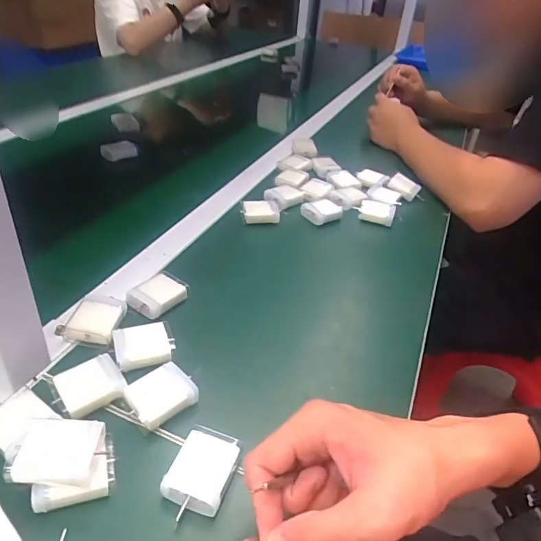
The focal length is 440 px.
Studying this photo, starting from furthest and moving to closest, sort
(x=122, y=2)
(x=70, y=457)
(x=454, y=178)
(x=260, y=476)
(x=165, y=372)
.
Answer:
(x=122, y=2), (x=454, y=178), (x=165, y=372), (x=70, y=457), (x=260, y=476)

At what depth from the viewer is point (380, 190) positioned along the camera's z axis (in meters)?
0.694

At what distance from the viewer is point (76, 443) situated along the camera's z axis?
0.294 m

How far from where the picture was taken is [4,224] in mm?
297

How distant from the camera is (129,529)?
0.283m

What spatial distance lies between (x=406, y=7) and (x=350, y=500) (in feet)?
6.009

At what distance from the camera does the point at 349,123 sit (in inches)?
41.15

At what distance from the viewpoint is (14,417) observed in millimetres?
325

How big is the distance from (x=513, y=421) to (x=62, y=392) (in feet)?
1.075

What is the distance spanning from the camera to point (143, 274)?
1.667ft

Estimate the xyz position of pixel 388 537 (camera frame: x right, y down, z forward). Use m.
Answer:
(0.057, 0.129, 0.212)

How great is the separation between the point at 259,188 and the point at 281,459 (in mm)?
485

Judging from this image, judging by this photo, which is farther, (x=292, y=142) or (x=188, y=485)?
(x=292, y=142)

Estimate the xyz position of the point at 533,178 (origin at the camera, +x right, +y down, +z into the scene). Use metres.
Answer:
(0.371, -0.129, 0.616)

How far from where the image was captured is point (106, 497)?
0.295 meters

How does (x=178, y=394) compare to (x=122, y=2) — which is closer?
(x=178, y=394)

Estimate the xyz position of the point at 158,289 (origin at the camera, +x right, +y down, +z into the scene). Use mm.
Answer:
(-115, 19, 448)

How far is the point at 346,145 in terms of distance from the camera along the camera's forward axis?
1.073 metres

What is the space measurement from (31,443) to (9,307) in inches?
3.90

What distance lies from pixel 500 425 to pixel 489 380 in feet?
3.694

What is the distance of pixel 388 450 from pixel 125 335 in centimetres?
25.2

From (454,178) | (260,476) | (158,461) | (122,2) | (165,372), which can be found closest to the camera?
(260,476)

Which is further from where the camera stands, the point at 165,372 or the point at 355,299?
the point at 355,299
